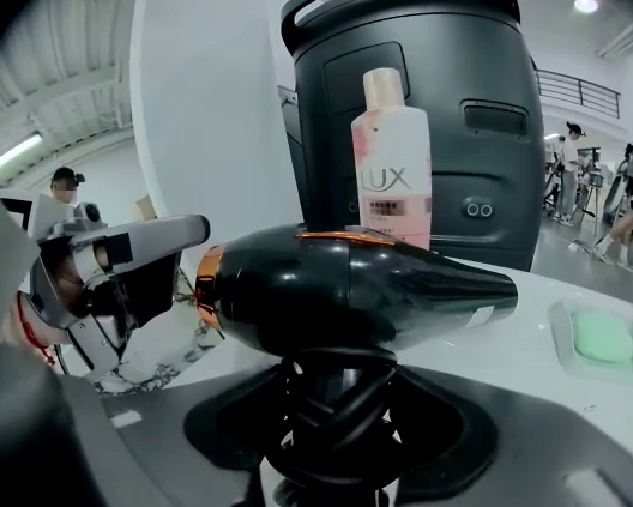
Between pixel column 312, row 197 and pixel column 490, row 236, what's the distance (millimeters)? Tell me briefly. Roughly 398 mm in a straight line.
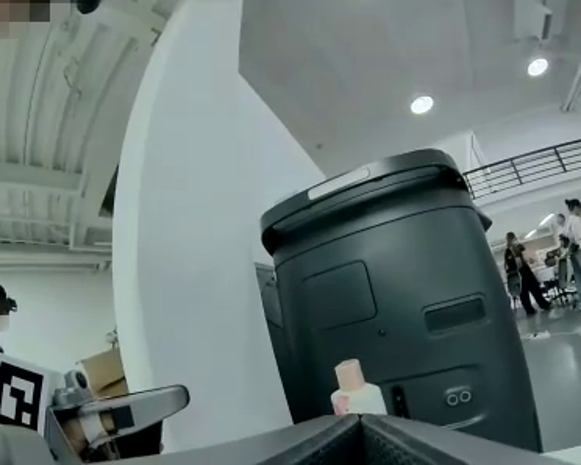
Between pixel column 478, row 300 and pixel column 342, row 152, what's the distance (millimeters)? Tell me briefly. Roughly 5597 mm in a straight line.
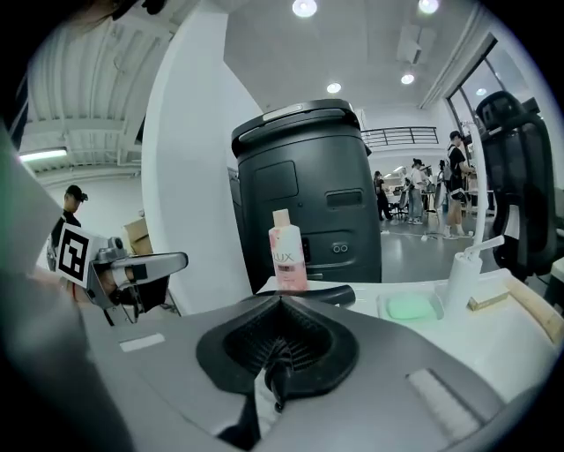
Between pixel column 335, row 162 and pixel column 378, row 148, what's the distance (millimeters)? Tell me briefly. Roughly 5811 mm in a straight line.
